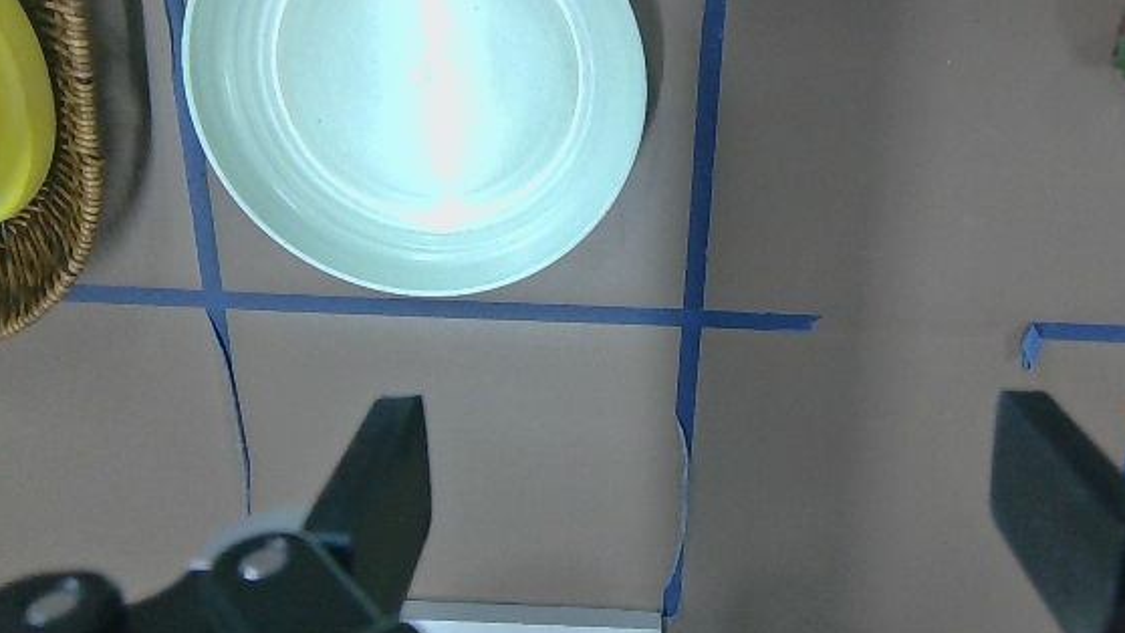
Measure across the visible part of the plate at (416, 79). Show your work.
Real size ≈ 19.6 cm
Opposite edges: (184, 70), (644, 70)
Apparent size = 644 - 184 = 460 px
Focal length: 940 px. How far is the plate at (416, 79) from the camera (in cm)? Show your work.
Distance = focal length * real size / apparent size = 940 * 19.6 / 460 = 40.1 cm
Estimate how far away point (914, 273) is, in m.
0.459
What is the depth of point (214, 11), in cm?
39.7
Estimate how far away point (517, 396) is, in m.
0.486
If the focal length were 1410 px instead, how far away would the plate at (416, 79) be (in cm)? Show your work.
Distance = focal length * real size / apparent size = 1410 * 19.6 / 460 = 60.1 cm
